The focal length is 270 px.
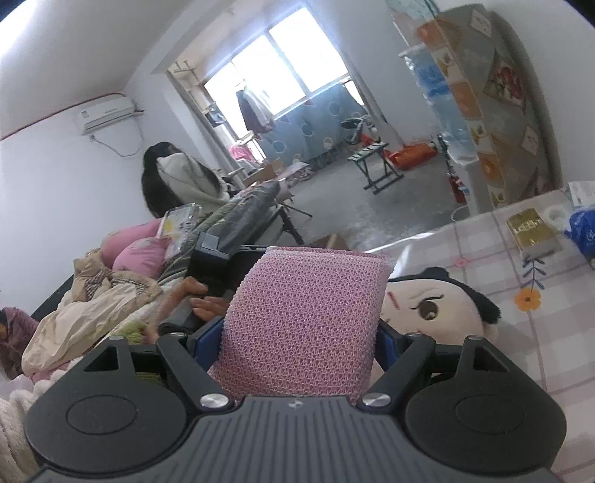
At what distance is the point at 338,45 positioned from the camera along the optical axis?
191.3cm

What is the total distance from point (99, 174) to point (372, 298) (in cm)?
341.9

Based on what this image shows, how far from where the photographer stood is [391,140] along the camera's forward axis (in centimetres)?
226.7

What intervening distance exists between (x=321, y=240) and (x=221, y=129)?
385.0 centimetres

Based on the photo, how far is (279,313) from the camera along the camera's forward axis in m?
0.114

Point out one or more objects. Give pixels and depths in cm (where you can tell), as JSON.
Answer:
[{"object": "doll", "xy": [428, 308], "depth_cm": 19.9}, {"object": "pink sponge", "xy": [305, 320], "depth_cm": 11.0}, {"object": "desk", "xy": [558, 334]}]

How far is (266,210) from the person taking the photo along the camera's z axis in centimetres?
130.0

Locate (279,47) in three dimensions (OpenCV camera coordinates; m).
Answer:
(-0.251, -2.904, 3.124)

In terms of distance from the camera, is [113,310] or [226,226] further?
[226,226]

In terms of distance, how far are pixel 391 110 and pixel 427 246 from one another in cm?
217.9

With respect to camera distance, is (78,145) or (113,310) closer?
(113,310)

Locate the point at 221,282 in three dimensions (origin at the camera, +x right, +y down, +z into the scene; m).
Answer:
(-0.098, 0.037, 0.352)

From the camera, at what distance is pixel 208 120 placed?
3.427 meters

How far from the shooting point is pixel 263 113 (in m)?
3.446

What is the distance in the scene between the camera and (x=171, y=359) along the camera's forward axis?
0.239ft

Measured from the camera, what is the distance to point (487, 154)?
21.73 inches

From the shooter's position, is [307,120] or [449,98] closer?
[449,98]

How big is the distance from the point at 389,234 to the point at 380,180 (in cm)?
87.7
